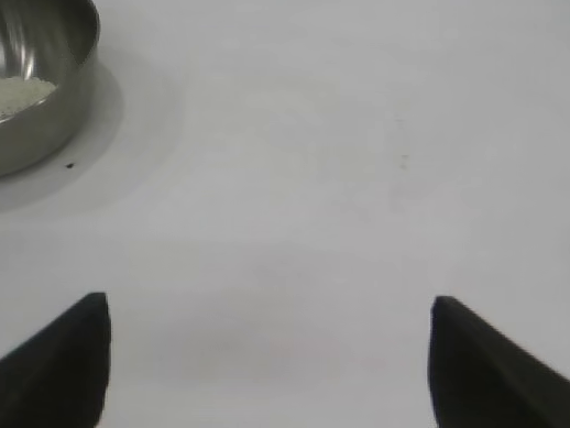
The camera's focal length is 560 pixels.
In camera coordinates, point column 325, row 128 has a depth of 47.8 centimetres.
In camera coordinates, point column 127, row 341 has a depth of 35.5 centimetres.
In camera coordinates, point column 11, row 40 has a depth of 49.6 centimetres.
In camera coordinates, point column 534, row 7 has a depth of 60.3 centimetres.
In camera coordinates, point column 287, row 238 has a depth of 40.7 centimetres.
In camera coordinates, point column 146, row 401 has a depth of 33.3 centimetres.
